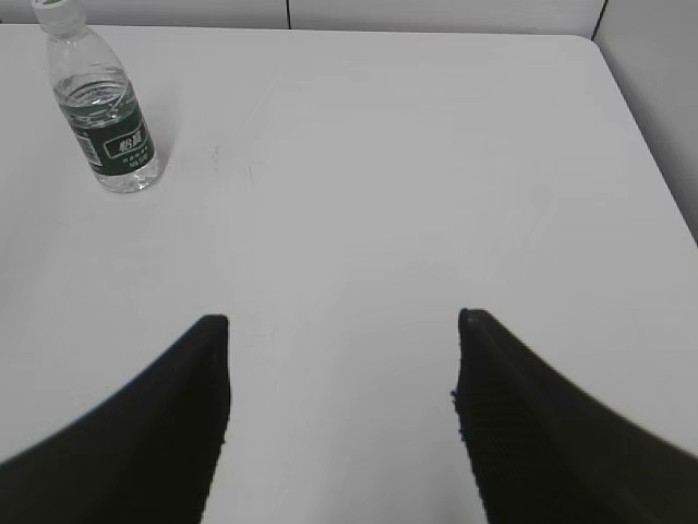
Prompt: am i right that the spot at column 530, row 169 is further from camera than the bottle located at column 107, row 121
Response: yes

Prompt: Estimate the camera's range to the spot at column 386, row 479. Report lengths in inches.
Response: 13.0 inches

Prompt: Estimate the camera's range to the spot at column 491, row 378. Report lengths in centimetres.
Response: 9.6 centimetres

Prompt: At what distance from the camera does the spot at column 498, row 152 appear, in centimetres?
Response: 53.1 centimetres

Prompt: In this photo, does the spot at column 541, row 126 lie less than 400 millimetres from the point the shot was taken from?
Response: no

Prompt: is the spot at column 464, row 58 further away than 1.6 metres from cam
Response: no

